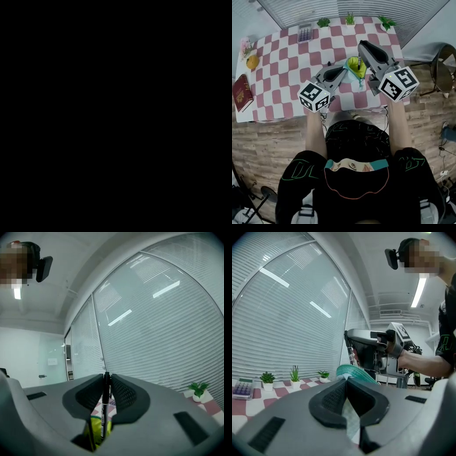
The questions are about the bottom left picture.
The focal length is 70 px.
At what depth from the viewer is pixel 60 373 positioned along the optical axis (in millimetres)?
1669

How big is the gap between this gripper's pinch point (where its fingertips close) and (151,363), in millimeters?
433

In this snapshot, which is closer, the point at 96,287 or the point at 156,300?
the point at 156,300

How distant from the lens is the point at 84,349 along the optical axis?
1.015 m

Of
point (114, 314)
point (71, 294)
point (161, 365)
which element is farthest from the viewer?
point (71, 294)

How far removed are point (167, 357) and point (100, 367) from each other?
648 mm

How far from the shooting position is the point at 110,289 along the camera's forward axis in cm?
73.7

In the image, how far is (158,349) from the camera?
39.8 centimetres

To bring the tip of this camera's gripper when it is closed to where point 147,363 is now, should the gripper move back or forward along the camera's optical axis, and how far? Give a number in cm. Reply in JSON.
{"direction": "forward", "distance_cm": 32.9}

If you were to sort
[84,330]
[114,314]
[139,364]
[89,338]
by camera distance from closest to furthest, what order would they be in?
1. [139,364]
2. [114,314]
3. [89,338]
4. [84,330]

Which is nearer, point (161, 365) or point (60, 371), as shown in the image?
point (161, 365)

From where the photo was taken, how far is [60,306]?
5.738 ft

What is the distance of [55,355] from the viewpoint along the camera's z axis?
5.539 ft

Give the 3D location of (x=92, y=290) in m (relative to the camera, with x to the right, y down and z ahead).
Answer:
(-0.360, -1.017, 1.011)

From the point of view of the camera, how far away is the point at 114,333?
0.651 m

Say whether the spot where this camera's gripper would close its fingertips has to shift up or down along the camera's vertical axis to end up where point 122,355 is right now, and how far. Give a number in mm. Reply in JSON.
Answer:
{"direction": "down", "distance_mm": 51}

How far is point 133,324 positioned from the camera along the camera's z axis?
526 millimetres

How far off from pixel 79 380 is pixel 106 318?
0.748 meters

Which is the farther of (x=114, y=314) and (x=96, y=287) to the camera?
(x=96, y=287)

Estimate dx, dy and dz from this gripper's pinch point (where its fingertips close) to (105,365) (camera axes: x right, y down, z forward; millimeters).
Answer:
(-59, 174, 572)

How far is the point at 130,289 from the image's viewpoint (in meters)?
0.546

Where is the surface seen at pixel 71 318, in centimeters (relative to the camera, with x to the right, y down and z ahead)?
(-121.9, -78.0, 169.4)

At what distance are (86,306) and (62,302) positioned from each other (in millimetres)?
1424

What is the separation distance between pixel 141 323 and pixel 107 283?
863 millimetres

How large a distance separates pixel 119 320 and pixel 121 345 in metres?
0.243

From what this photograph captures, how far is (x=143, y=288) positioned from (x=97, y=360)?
894mm

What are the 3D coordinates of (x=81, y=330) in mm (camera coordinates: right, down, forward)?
(-572, -252, 1158)
